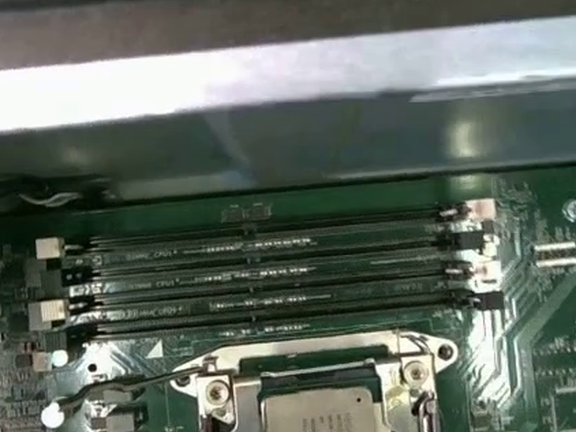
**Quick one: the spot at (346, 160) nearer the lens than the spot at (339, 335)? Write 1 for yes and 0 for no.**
1

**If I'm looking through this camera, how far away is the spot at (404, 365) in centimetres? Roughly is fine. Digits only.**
18

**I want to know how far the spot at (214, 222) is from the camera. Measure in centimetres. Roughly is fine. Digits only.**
19

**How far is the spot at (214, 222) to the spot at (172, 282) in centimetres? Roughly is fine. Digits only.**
3

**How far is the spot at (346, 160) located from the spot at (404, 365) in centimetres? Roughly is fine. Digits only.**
8

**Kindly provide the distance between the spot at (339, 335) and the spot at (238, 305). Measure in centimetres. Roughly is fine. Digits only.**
4

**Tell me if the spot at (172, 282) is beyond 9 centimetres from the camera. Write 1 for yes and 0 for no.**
1

